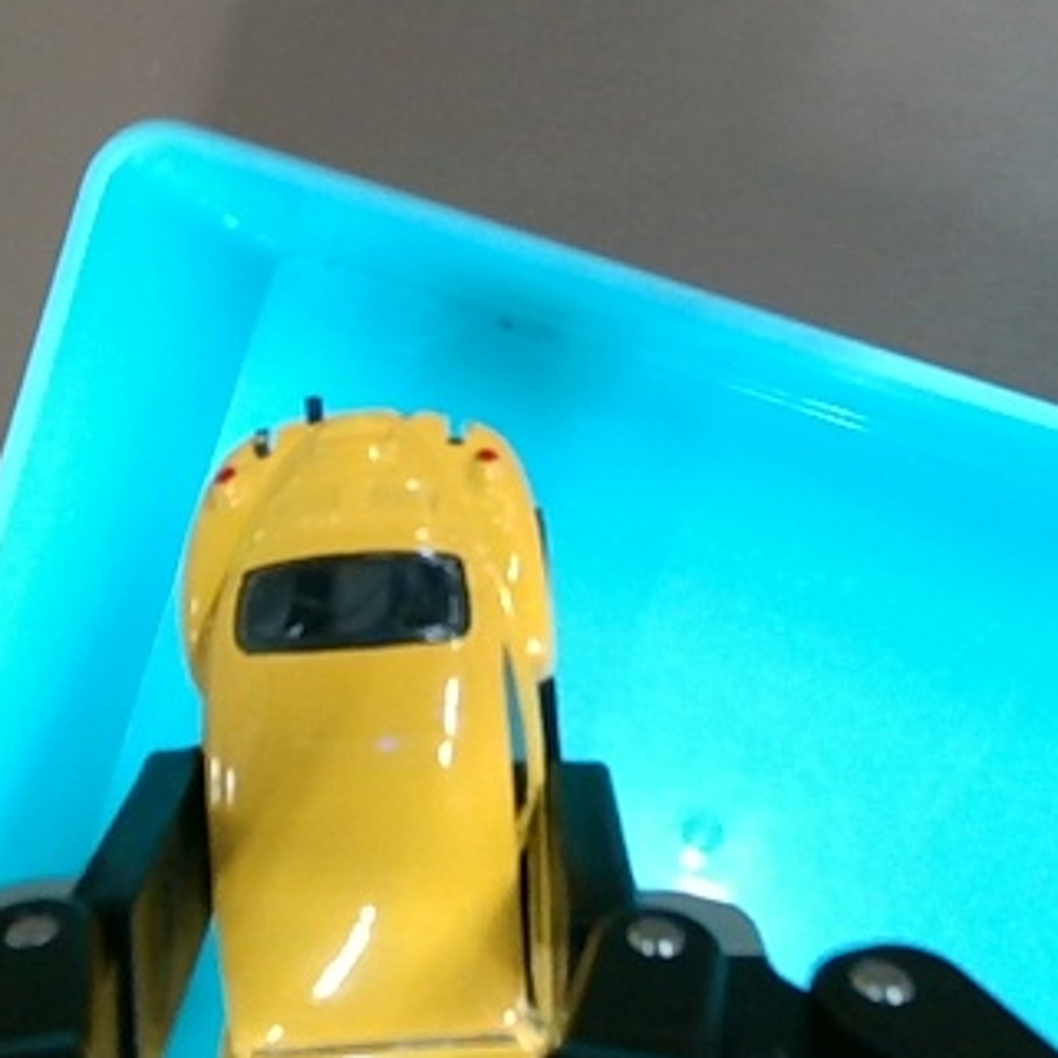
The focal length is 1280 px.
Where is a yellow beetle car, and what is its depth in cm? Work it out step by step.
Location: (370, 644)
Opposite edges: (208, 785), (544, 771)
Apparent size = sqrt((544 - 208)^2 + (785 - 771)^2) = 336 px
True size: about 3.8 cm
Depth = focal length * true size / apparent size = 1280 * 3.8 / 336 = 14.5 cm
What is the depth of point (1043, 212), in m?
0.311
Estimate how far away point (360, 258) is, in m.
0.316
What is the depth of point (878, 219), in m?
0.315
